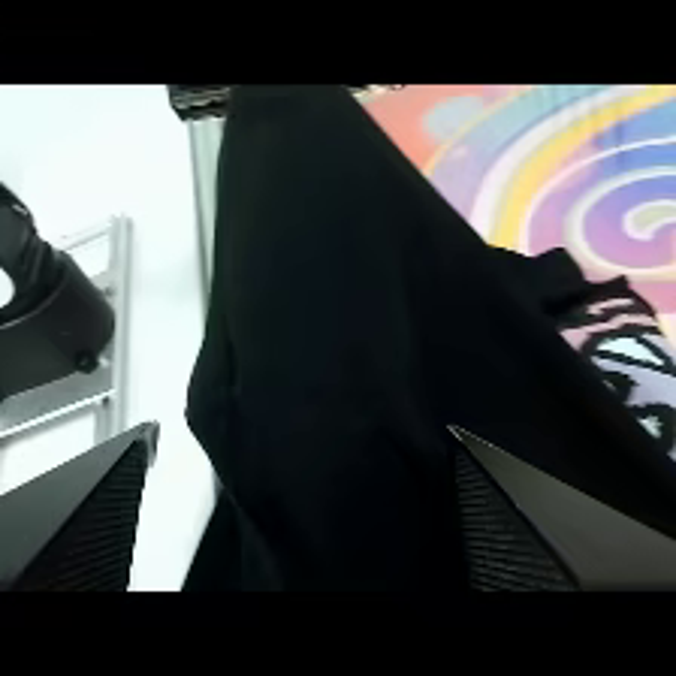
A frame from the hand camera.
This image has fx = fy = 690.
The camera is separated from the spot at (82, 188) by 94.7 centimeters.
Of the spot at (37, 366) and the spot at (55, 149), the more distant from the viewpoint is the spot at (55, 149).
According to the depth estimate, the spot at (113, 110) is 110.3 centimeters from the camera.
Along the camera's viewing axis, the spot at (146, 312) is 68.5 centimeters out.
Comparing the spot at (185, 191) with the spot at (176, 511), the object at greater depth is the spot at (185, 191).
